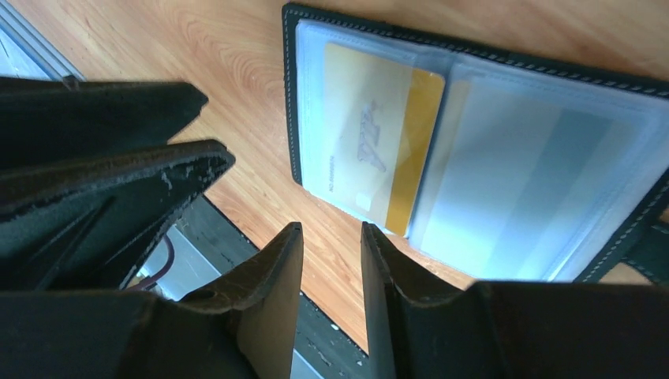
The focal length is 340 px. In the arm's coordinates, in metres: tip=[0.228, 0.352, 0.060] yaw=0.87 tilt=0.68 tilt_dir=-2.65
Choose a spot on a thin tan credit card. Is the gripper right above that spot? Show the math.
Thin tan credit card: pixel (382, 95)
Going straight down, the gripper lands at: (362, 188)
Error right in the image ≈ 0.008 m
Error up in the image ≈ 0.051 m
Image right, in the arm's axes = (cos(yaw), sin(yaw)) = (cos(0.87), sin(0.87)) = (0.645, 0.764)
Image up, in the arm's axes = (-sin(yaw), cos(yaw)) = (-0.764, 0.645)
Move = error right * image right + error up * image up = 0.008 * (0.645, 0.764) + 0.051 * (-0.764, 0.645) = (-0.034, 0.039) m
Goal = tip + move = (0.228, 0.352) + (-0.034, 0.039) = (0.194, 0.391) m
Distance to move = sqrt((-0.034)^2 + 0.039^2) = 0.052 m
Lined up (within 0.02 m)? 0.052 >= 0.02, so no
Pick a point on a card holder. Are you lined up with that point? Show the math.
Card holder: pixel (542, 166)
Going straight down, the gripper lands at: (362, 188)
Error right in the image ≈ 0.070 m
Error up in the image ≈ 0.039 m
Image right, in the arm's axes = (cos(yaw), sin(yaw)) = (cos(0.87), sin(0.87)) = (0.645, 0.764)
Image up, in the arm's axes = (-sin(yaw), cos(yaw)) = (-0.764, 0.645)
Move = error right * image right + error up * image up = 0.070 * (0.645, 0.764) + 0.039 * (-0.764, 0.645) = (0.015, 0.079) m
Goal = tip + move = (0.228, 0.352) + (0.015, 0.079) = (0.243, 0.431) m
Distance to move = sqrt(0.015^2 + 0.079^2) = 0.080 m
Lined up (within 0.02 m)? 0.080 >= 0.02, so no
